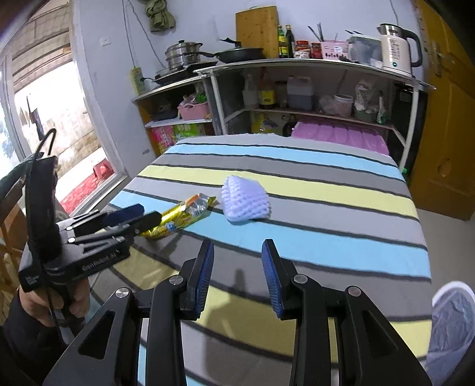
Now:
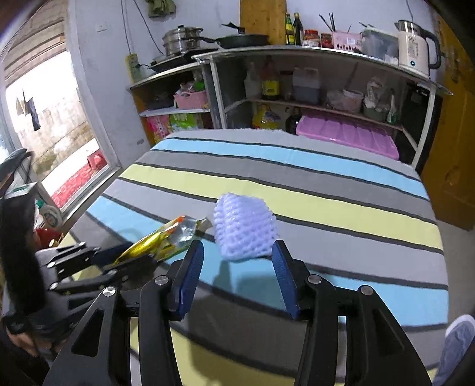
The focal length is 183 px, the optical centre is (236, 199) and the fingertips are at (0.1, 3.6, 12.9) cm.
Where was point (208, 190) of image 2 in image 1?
[215, 180]
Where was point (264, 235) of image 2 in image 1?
[259, 203]
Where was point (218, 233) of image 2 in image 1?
[225, 204]
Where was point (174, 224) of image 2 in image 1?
[190, 201]
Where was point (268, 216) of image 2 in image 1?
[262, 193]
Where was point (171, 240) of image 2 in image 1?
[188, 211]
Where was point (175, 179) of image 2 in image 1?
[187, 174]
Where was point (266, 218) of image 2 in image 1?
[261, 194]
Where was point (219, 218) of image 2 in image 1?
[225, 193]
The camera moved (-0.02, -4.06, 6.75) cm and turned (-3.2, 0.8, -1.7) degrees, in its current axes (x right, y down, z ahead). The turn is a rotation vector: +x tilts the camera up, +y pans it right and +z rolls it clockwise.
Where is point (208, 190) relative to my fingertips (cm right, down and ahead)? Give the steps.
Match in image 1: (215, 180)
Lens distortion: small
Without the rotation = (215, 180) rotated by (3.2, -0.8, 1.7) degrees = (213, 169)
Parallax in y = 169 - 190 = -21 px
Pixels from centre = 169 - 199 = -30 px
Depth = (focal length · move down - pixels from centre · move ahead) / parallax = (183 · (-4.06) - (-30) · 6.75) / (-21) = (-742.98 - (-202.5)) / (-21) = -540.48 / (-21) = 25.7 cm
Right of the camera = (x - centre x) · depth / focal length = (208 - 236) · 25.7 / 183 = -3.9 cm
Down from the camera = (y - centre y) · depth / focal length = (190 - 199) · 25.7 / 183 = -1.3 cm
Offset = (right, down, depth) - fingertips = (-3.9, -1.3, 25.7) - (0.1, 3.6, 12.9) = (-4.0, -4.9, 12.8) cm
Between the fingers? no
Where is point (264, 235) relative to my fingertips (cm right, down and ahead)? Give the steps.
Match in image 1: (259, 203)
Lens distortion: small
Without the rotation = (259, 203) rotated by (3.2, -0.8, 1.7) degrees = (256, 193)
Parallax in y = 193 - 235 = -42 px
Pixels from centre = 193 - 199 = -6 px
Depth = (focal length · move down - pixels from centre · move ahead) / parallax = (183 · (-4.06) - (-6) · 6.75) / (-42) = (-742.98 - (-40.5)) / (-42) = -702.48 / (-42) = 16.7 cm
Right of the camera = (x - centre x) · depth / focal length = (264 - 236) · 16.7 / 183 = 2.6 cm
Down from the camera = (y - centre y) · depth / focal length = (235 - 199) · 16.7 / 183 = 3.3 cm
Offset = (right, down, depth) - fingertips = (2.6, 3.3, 16.7) - (0.1, 3.6, 12.9) = (2.5, -0.3, 3.8) cm
Between the fingers? no
